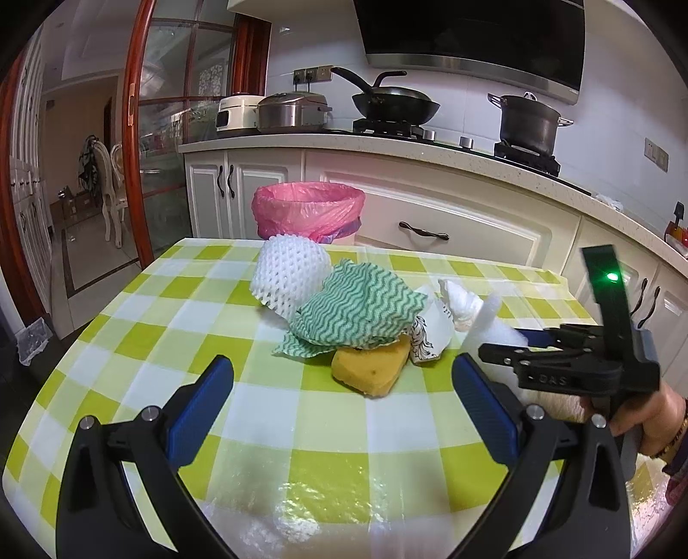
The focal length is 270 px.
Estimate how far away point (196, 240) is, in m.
0.47
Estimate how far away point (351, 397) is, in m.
0.21
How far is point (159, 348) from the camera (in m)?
0.23
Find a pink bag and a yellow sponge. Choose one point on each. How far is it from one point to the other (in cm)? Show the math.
Pink bag: pixel (321, 212), depth: about 48.0 cm
Yellow sponge: pixel (371, 371), depth: about 20.4 cm
Offset in the image plane: about 21.1 cm
Depth offset = 48.0 - 20.4 = 27.6 cm
Distance = sqrt(offset in the image plane^2 + depth offset^2) = sqrt(21.1^2 + 27.6^2) = 34.7 cm
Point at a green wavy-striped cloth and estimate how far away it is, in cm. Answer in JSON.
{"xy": [364, 305], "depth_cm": 21.1}
